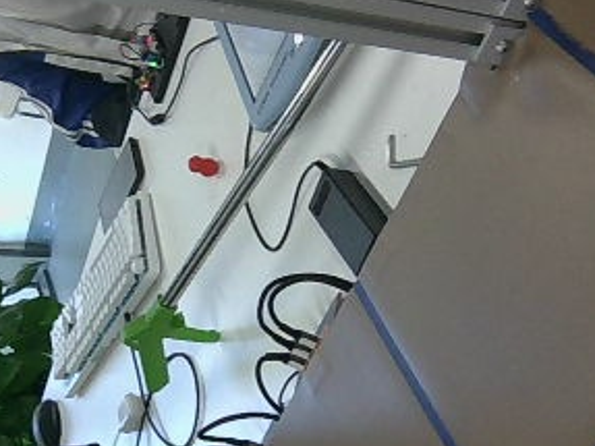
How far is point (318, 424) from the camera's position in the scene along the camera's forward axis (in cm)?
77.8

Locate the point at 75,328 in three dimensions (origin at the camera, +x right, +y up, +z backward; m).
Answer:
(-0.348, -0.166, -1.487)

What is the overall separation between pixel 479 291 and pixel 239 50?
506 millimetres

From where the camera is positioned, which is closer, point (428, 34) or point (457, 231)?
point (428, 34)

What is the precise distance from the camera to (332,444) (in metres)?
0.759

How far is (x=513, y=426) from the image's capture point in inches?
23.35

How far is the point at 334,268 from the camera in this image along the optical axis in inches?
35.50

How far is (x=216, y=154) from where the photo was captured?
1.132 metres

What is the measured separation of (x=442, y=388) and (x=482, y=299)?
7.0cm

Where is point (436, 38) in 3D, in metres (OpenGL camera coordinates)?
(0.079, 0.106, -0.579)

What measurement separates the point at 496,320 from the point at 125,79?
118.5 cm

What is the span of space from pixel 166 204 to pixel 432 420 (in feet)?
2.193

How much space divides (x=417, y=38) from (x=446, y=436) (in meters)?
0.258

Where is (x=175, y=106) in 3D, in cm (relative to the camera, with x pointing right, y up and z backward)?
(-15.8, 15.0, -124.7)

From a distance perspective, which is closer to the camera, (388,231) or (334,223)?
(388,231)

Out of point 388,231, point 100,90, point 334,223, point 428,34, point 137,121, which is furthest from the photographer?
point 100,90

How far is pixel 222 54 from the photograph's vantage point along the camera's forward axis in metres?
1.133

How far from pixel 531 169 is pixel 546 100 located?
1.59 inches

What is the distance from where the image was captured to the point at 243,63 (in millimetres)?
1030

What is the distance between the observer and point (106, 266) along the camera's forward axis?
1.370 meters

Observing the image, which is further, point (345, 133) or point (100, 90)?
point (100, 90)

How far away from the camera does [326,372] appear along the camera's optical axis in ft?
2.539

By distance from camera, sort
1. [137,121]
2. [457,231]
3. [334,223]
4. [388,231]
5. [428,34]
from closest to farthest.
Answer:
[428,34], [457,231], [388,231], [334,223], [137,121]
